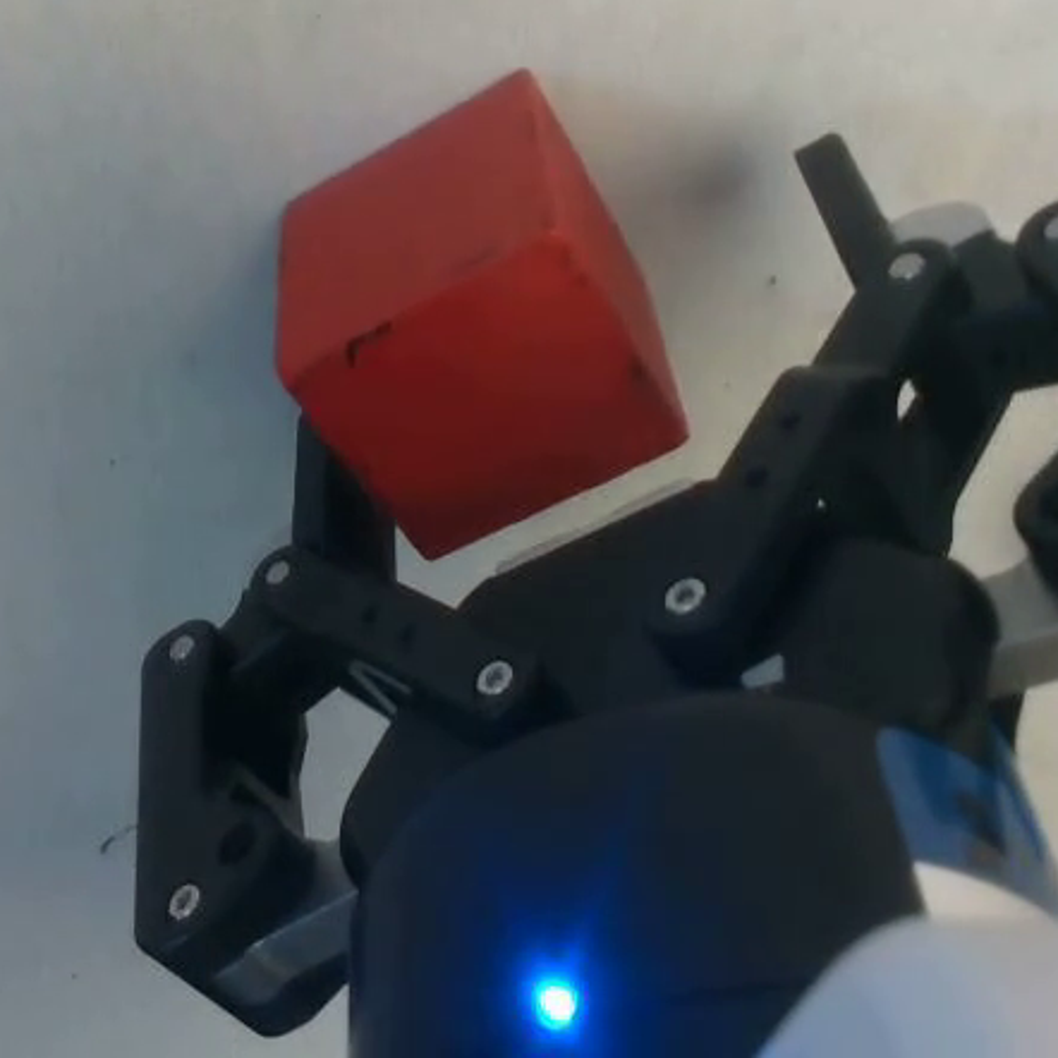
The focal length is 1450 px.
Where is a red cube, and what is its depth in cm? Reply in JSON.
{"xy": [470, 345], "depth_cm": 21.8}
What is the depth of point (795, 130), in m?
0.25
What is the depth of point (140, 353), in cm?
27.9
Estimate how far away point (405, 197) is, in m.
0.23
